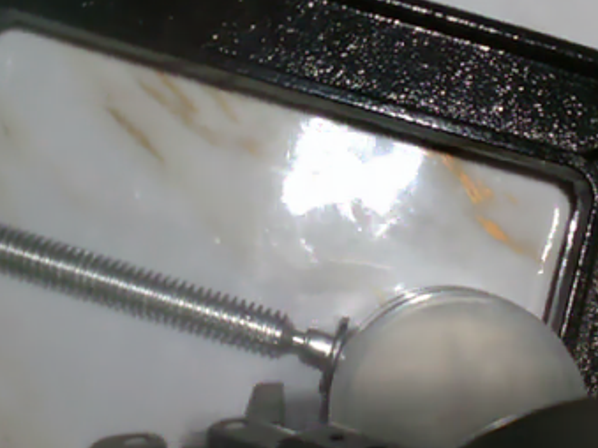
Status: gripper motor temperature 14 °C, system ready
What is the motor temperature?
The gripper motor temperature is 14 °C.
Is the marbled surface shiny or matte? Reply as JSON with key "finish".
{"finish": "shiny"}
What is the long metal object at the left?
It is a threaded metal rod, like a screw.
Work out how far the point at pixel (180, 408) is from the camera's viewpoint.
About 283 millimetres.
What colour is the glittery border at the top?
Black with silvery specks
